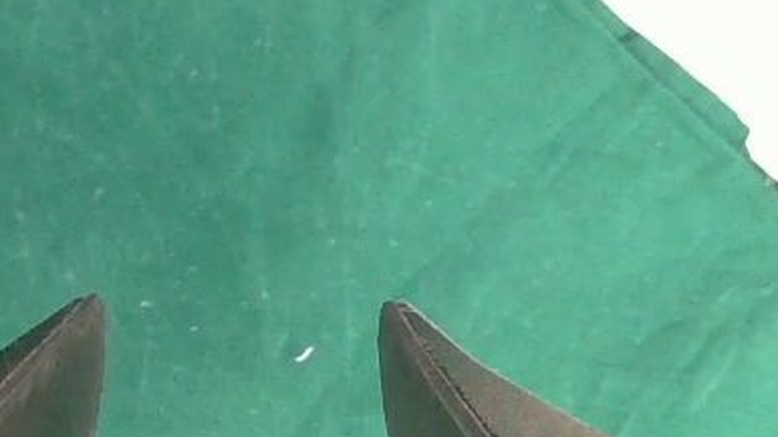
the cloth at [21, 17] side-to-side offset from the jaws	Left 61 millimetres.
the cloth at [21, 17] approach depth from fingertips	93 millimetres.
